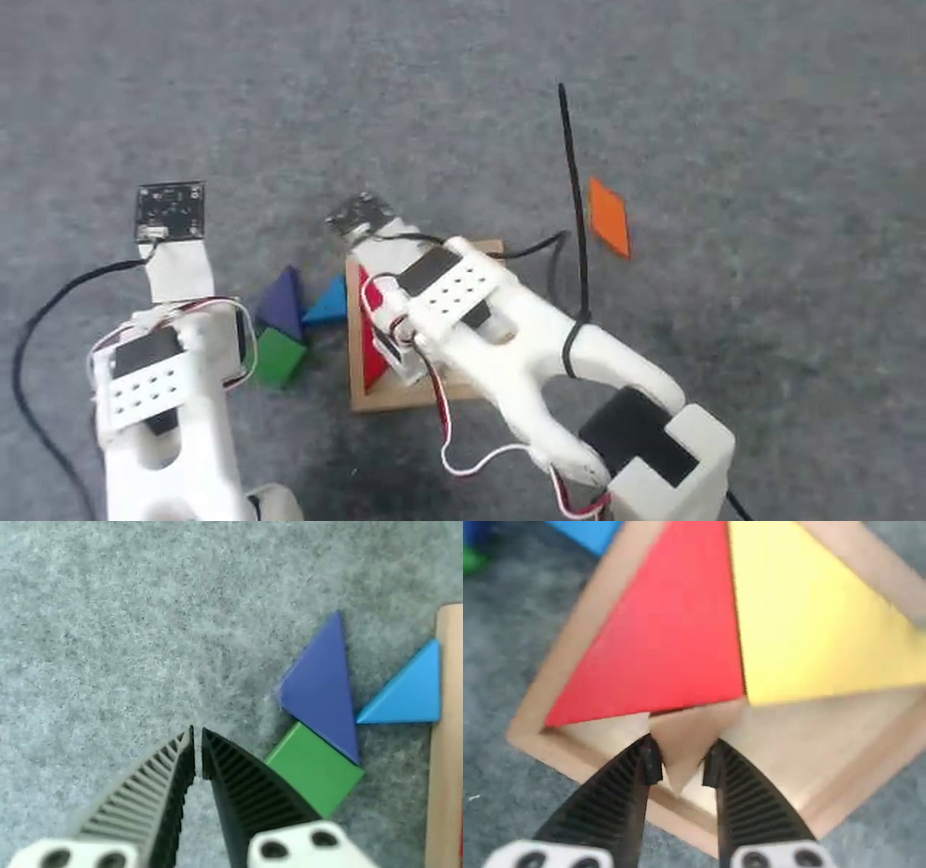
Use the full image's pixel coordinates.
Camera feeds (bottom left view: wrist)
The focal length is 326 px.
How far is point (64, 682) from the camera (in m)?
0.159
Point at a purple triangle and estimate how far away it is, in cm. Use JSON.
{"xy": [322, 691], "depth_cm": 13.8}
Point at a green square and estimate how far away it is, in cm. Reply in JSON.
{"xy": [315, 767], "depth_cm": 13.8}
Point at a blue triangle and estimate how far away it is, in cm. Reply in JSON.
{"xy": [408, 695], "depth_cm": 13.6}
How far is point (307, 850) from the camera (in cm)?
7.2
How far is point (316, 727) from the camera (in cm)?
13.8
